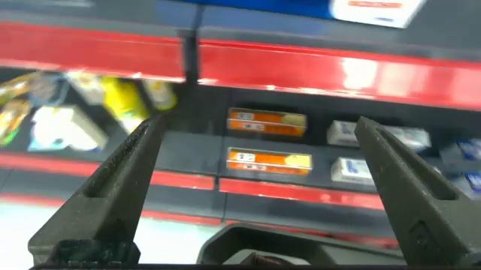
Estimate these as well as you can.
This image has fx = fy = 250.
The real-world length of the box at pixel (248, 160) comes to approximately 0.19 metres.
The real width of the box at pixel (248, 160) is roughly 0.05 metres.
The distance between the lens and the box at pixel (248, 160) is 0.56 metres.
